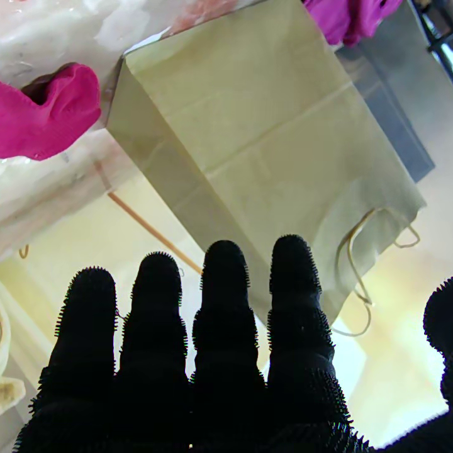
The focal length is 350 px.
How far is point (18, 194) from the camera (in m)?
0.345
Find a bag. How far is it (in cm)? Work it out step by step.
Position in the image: (265, 145)
Edges: (179, 34), (365, 272)
Span in pixels = √((365 − 179)² + (272 − 34)²) = 302 px
Physical span ≈ 26.1 cm
Depth = focal length × physical span / span in pixels = 350 × 26.1 / 302 = 30.2 cm
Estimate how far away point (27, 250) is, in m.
0.567
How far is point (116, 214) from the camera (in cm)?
62.9
